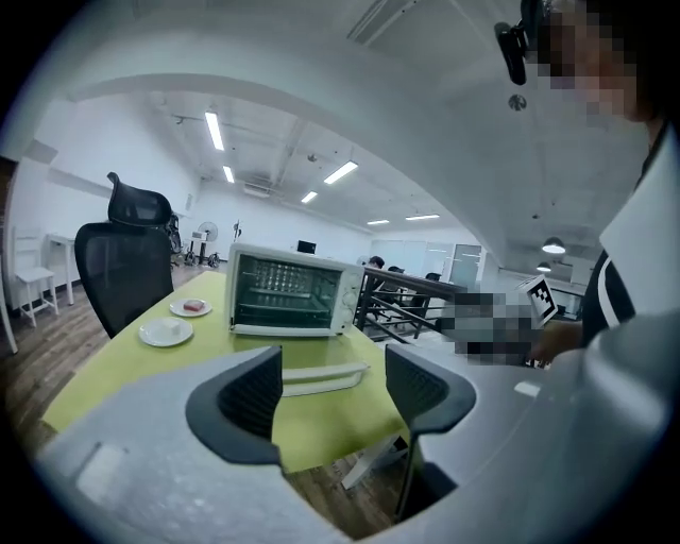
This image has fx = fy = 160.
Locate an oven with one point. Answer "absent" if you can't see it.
(292, 292)
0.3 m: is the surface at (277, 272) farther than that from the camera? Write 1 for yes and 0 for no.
1
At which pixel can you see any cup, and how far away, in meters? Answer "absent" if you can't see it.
absent
